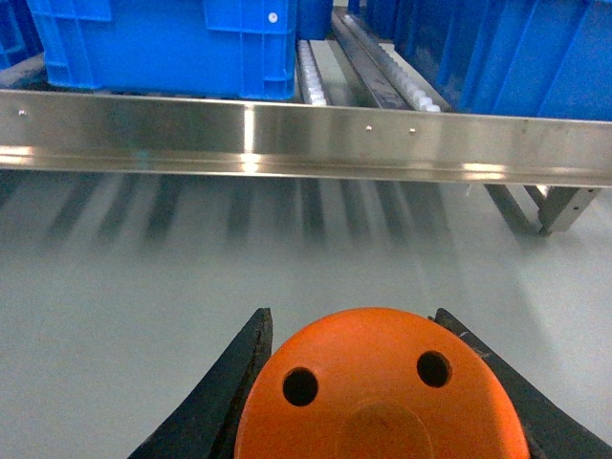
The camera sees the shelf leg @ (555,205) at a depth of 0.91 meters.
The vector from the shelf leg @ (555,205) to the orange cap @ (382,392) has a length of 1.03 meters.
Subtracting the depth of the orange cap @ (382,392) from that of pixel (435,239) gives 0.82 meters.
Judging by eye, pixel (390,276) is 0.80 meters from the camera.
Taking depth into account, pixel (354,61) and pixel (587,77) are 0.35 meters apart.
The depth at pixel (525,432) is 0.07 meters.
Between pixel (302,404) and pixel (557,167), the one lying at greater depth is pixel (557,167).
